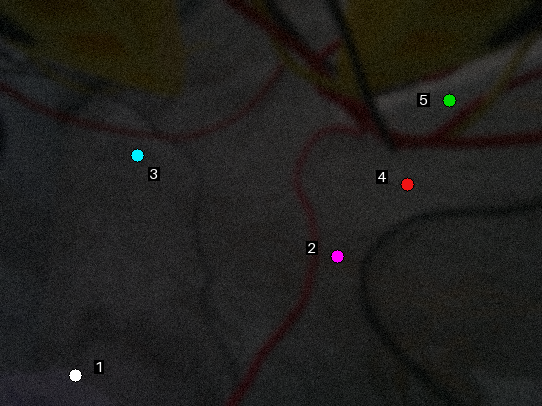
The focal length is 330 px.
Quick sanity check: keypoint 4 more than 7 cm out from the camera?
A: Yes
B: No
A

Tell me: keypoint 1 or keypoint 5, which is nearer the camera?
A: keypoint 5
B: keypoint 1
A

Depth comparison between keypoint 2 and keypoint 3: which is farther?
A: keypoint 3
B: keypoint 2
A

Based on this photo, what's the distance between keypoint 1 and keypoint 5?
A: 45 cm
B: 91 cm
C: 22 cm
A

